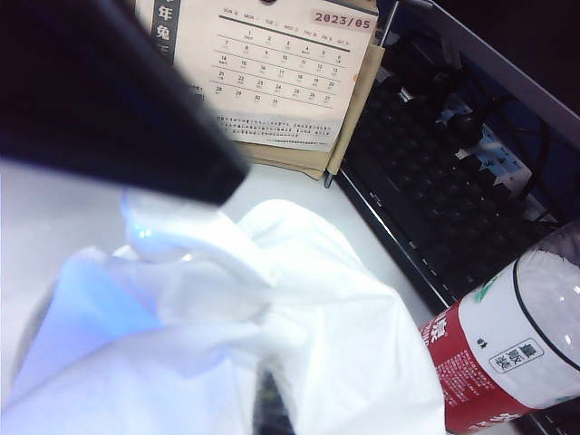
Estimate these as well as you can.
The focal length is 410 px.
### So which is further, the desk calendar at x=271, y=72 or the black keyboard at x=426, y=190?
Looks like the black keyboard.

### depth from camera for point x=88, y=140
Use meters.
Estimated at 0.070 metres.

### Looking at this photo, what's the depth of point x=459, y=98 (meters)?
0.452 metres from the camera.

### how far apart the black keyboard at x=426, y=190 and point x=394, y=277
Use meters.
It comes to 0.080 metres.

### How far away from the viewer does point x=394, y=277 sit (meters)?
It's about 0.329 metres away.

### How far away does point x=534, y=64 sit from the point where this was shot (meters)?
It's 0.288 metres away.

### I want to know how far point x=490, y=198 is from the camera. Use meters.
0.363 metres from the camera.

